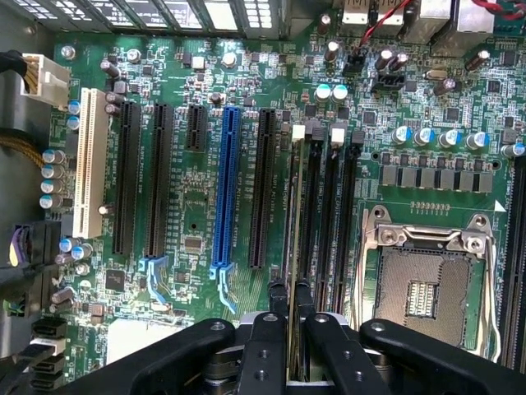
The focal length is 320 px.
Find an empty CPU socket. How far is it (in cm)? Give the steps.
Position in the image: (427, 284)
Endpoints: (376, 270), (485, 282)
Apparent span = sqrt((485 - 376)^2 + (282 - 270)^2) = 110 px
True span: about 6.2 cm
Depth = focal length * true span / apparent span = 320 * 6.2 / 110 = 18.0 cm
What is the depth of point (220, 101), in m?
0.19
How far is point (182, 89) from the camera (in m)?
0.19
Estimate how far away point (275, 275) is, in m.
0.19
